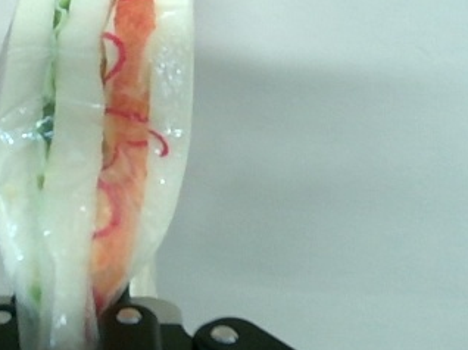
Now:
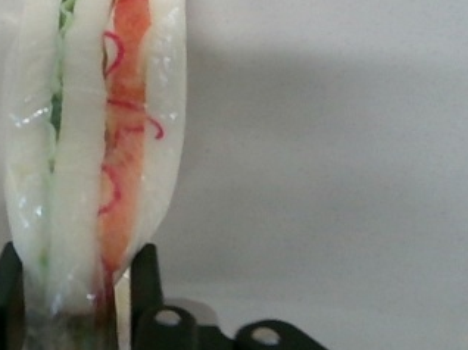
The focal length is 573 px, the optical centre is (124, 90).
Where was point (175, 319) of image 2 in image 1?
on the gripper
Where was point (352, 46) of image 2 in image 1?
out of view
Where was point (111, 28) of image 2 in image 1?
moved
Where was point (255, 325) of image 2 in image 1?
on the gripper
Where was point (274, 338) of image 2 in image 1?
on the gripper
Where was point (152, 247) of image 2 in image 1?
on the gripper
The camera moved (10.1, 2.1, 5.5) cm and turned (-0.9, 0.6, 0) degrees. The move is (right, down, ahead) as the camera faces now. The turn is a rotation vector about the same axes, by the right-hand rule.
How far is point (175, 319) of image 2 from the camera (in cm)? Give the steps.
Same point in image 1: it moves with the camera, so can't triangulate
Depth by eye ≈ 11.6 cm
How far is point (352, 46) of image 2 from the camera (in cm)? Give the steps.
Same point in image 1: out of view, so can't triangulate
Depth by eye ≈ 22.3 cm
